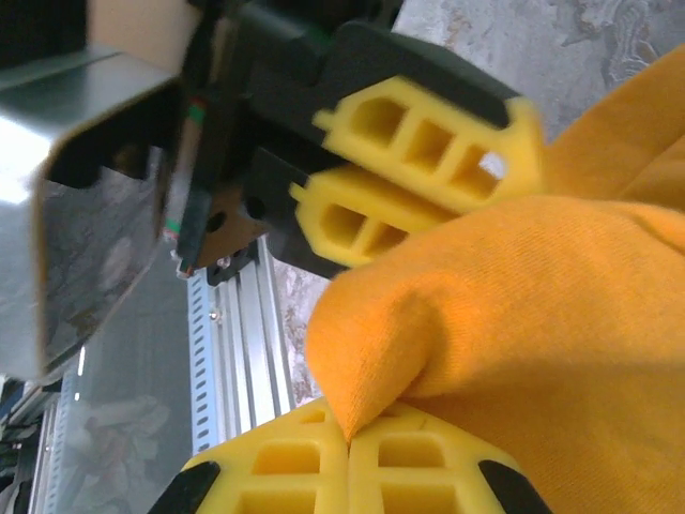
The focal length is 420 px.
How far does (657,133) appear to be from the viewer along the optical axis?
0.550 feet

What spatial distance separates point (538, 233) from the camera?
0.07 m

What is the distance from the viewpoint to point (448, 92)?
0.08 meters

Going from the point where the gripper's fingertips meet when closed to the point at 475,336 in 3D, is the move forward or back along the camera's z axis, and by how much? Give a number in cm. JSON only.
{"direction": "back", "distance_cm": 1.9}

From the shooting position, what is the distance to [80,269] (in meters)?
0.07

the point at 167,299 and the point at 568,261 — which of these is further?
the point at 167,299

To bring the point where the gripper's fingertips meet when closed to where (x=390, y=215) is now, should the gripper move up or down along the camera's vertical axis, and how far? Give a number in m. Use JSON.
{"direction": "up", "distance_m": 0.045}

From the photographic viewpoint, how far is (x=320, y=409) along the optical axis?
0.270ft

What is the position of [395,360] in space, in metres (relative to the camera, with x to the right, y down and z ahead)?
(0.009, 0.017, 0.071)

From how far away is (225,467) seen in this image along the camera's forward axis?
63mm

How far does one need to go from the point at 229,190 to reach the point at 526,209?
7.2cm

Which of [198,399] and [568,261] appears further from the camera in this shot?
[198,399]

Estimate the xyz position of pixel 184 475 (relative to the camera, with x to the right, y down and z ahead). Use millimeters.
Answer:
(-23, 32, 61)

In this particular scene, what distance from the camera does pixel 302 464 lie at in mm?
72

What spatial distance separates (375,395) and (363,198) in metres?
0.04

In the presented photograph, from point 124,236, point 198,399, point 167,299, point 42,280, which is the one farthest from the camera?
point 167,299

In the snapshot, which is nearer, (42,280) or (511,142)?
(42,280)

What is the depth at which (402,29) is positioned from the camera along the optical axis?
31.9cm

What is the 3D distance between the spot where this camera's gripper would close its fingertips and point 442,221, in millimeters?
49

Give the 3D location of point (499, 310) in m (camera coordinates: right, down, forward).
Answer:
(0.027, 0.009, 0.073)

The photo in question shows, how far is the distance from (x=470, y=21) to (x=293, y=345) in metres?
0.25

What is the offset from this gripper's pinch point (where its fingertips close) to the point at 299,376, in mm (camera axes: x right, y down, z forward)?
(-33, 49, 202)

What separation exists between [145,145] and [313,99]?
0.04m

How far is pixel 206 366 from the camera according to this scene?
381 millimetres

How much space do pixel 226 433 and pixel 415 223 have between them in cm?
30.2

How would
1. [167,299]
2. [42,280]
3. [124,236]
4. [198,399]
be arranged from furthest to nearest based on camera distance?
[167,299] > [198,399] > [124,236] > [42,280]

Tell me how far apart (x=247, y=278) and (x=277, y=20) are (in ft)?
1.00
